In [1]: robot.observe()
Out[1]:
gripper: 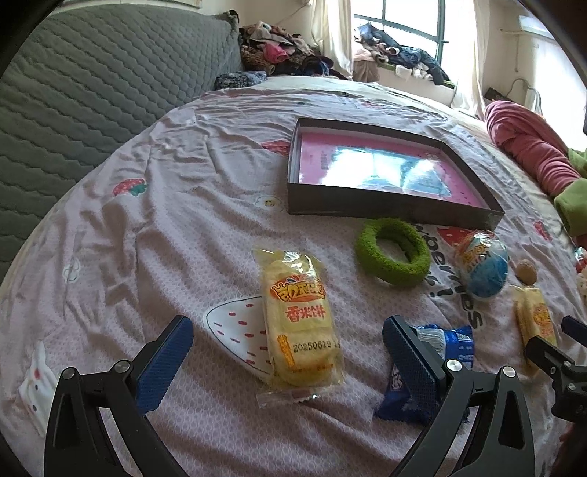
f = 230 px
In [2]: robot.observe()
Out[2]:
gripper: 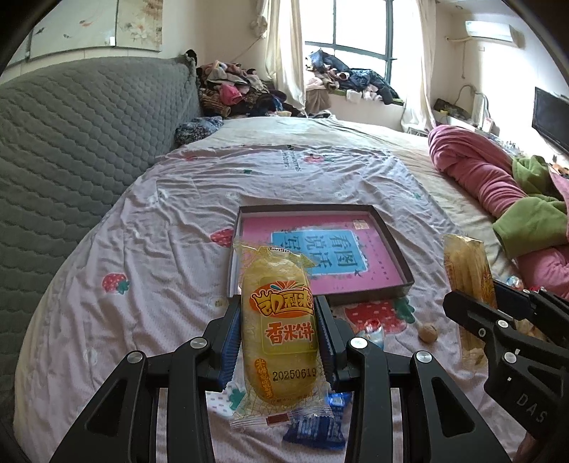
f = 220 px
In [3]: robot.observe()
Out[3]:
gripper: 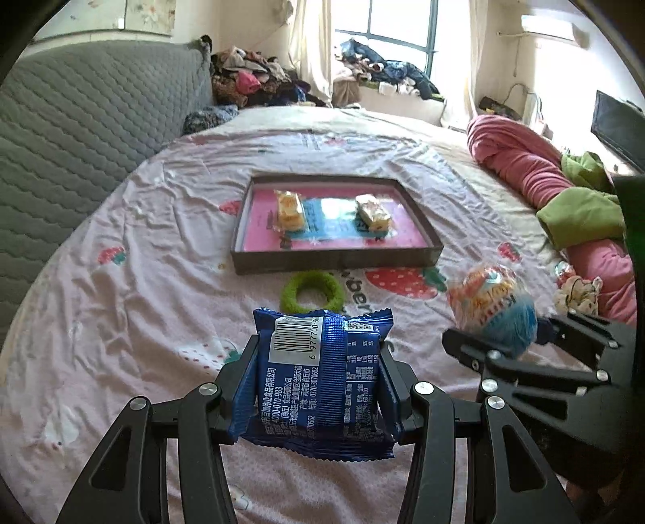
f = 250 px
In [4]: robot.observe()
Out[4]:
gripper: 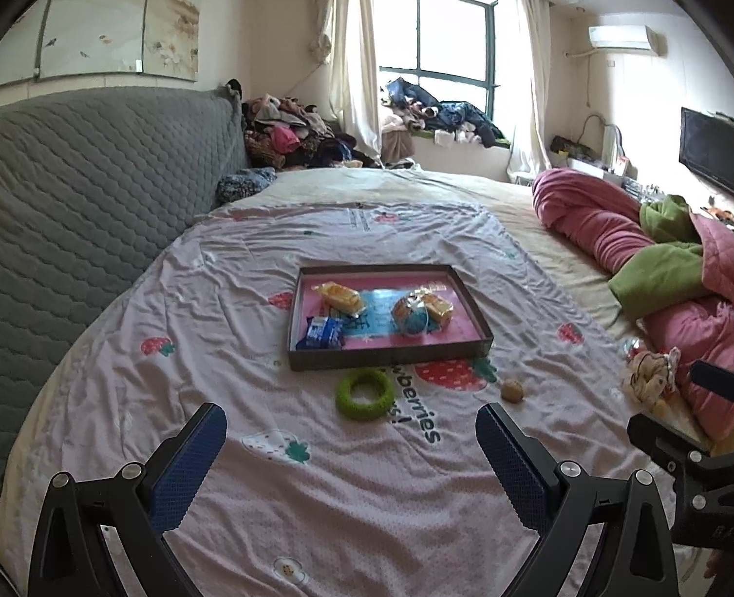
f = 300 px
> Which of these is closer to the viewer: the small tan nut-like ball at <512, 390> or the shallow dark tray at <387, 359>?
The small tan nut-like ball.
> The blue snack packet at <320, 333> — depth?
Around 16.7 inches.
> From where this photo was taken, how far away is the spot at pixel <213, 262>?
Around 24.9 inches.
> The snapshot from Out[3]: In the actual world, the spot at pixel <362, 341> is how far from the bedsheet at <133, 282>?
Around 12.8 inches.
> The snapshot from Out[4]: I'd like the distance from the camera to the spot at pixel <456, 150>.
Around 102.4 inches.
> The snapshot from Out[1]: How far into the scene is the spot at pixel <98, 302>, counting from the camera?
Around 5.8 inches.
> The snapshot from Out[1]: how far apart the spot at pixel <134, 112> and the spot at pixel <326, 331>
Around 29.1 inches.
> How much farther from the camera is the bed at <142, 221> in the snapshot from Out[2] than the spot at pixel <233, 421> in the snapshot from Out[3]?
15.4 inches.
